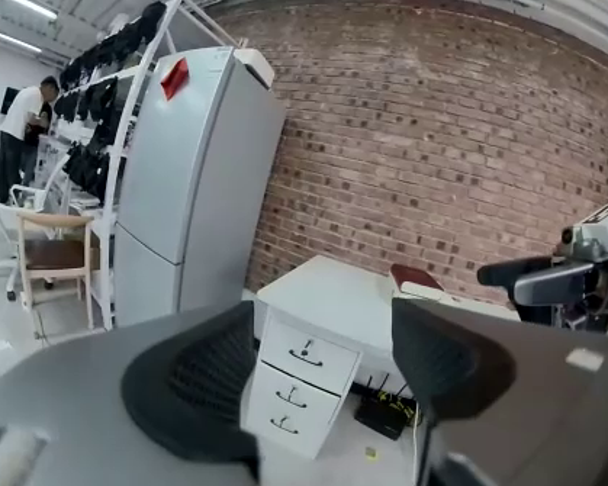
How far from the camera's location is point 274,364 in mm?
759

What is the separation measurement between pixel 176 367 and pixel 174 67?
3.535ft

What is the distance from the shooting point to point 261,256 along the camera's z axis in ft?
4.47

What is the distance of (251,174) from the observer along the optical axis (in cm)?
105.1

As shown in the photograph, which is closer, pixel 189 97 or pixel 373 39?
pixel 189 97

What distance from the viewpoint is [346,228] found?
1.15 meters

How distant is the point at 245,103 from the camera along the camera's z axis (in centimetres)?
80.1

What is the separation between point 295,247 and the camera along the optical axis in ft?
4.17

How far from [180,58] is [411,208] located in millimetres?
1287

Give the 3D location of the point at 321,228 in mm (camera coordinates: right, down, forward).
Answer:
(94, -78, 1198)

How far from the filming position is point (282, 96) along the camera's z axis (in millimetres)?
1174

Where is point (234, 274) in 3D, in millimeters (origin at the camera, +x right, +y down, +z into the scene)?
(-387, 183, 1233)

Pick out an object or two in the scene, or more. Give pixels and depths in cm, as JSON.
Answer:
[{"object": "drawers", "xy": [299, 386], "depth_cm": 72.4}]

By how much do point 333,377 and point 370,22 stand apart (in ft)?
6.04

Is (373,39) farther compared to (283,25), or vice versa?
(283,25)

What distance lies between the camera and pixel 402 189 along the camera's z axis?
1.01 metres

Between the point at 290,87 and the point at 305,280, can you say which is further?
the point at 290,87

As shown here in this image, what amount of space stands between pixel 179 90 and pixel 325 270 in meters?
0.99
